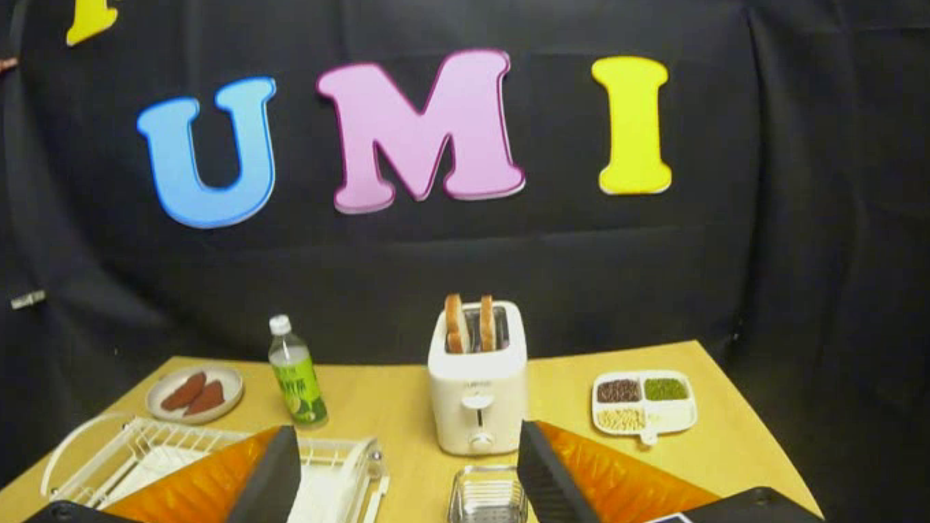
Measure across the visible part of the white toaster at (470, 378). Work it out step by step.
Actual size ≈ 11.1 cm
Edges: (431, 380), (526, 377)
Apparent size = √((526 − 431)² + (380 − 377)²) = 95 px
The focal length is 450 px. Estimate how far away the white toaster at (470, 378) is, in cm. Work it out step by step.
Depth = focal length × actual size ÷ apparent size = 450 × 11.1 ÷ 95 = 52.6 cm
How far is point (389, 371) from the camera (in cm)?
80.2
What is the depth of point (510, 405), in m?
0.503
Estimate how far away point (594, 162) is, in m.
0.769
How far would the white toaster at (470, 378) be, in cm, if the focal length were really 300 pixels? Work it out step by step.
Depth = focal length × actual size ÷ apparent size = 300 × 11.1 ÷ 95 = 35.1 cm
